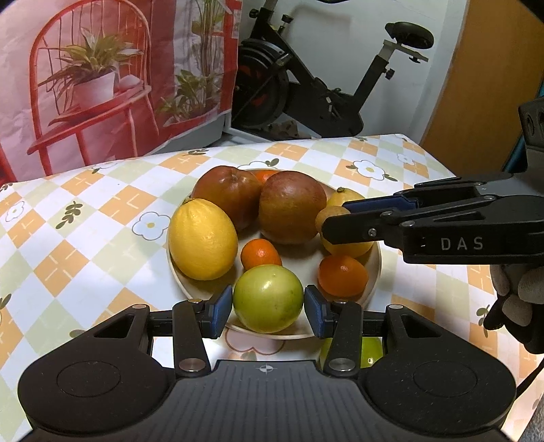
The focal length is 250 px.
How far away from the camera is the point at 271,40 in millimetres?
972

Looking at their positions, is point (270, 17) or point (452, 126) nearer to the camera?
point (452, 126)

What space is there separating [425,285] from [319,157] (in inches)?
9.90

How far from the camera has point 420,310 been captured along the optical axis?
0.216 metres

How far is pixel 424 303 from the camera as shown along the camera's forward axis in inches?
8.72

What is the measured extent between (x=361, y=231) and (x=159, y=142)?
3.075 feet

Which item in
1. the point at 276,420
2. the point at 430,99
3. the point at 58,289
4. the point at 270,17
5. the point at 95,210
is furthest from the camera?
the point at 430,99

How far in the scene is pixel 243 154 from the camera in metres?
0.371

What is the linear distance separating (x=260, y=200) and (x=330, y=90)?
0.932 metres

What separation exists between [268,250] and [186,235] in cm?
6.5

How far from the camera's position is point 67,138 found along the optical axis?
0.517 metres

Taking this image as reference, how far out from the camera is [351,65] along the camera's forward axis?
110.5 cm

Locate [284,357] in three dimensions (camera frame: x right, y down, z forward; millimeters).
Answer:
(14, 98, 180)

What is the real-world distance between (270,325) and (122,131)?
0.822 meters

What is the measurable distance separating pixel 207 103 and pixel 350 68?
0.783 meters

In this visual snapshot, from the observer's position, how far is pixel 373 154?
0.425m

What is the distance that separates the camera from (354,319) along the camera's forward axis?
8.8 centimetres

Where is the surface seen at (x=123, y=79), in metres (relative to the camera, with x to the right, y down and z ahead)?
(-0.439, -0.465, 0.587)

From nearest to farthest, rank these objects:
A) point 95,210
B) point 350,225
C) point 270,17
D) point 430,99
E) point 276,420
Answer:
point 276,420 < point 350,225 < point 95,210 < point 270,17 < point 430,99

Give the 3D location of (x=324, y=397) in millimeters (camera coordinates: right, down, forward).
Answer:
(13, 38, 48)

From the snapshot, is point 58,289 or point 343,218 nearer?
point 343,218

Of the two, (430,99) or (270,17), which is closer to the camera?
(270,17)

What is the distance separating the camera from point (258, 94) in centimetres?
117.6
